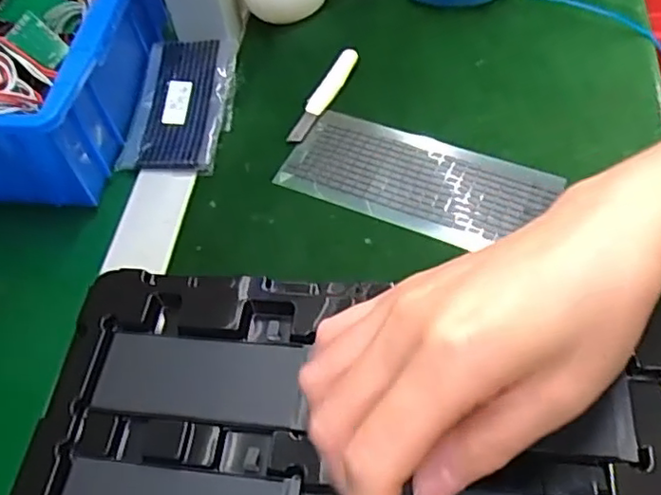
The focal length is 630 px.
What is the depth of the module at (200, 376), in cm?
27.7
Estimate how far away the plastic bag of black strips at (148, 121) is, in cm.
43.8
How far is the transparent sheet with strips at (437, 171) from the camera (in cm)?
39.4
